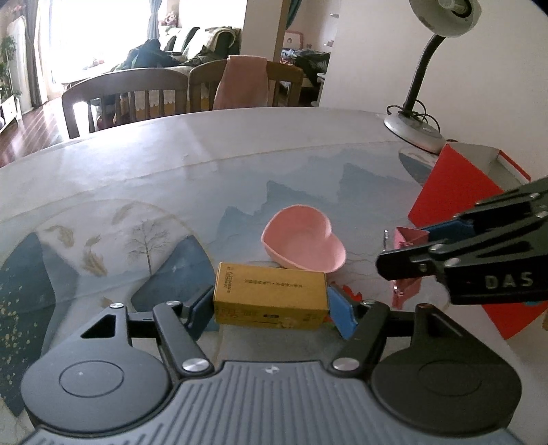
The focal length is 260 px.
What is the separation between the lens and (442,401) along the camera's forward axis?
3.8cm

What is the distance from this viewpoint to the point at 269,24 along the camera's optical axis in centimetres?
154.1

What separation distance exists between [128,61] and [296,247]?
2.165 meters

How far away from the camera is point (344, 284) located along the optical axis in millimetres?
210

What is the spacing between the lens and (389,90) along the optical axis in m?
0.776

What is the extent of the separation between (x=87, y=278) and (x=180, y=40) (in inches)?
125.39

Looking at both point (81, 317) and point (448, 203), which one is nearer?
point (81, 317)

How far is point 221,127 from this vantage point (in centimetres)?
39.5

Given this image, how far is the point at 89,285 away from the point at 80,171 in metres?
0.195

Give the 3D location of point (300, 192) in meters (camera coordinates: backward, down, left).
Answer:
(-0.295, -0.041, -0.033)

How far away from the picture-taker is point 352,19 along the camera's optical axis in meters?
0.765

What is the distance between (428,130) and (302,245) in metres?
0.537

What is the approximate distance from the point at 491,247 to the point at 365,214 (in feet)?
0.675

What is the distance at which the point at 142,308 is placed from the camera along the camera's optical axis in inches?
6.59

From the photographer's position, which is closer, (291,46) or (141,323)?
(141,323)

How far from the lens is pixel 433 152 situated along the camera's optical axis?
486 millimetres

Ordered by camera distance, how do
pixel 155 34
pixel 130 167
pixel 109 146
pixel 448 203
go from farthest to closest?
pixel 155 34
pixel 109 146
pixel 130 167
pixel 448 203

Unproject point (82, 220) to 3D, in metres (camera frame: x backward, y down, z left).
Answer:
(-0.215, -0.007, 0.199)

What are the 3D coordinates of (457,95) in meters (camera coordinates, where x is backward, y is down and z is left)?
(-0.557, -0.406, -0.569)

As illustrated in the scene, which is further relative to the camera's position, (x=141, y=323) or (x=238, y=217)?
(x=238, y=217)

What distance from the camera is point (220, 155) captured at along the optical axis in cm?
33.0

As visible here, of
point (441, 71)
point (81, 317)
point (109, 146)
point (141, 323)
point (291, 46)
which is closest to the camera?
point (141, 323)

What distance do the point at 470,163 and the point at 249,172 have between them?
10.08 inches
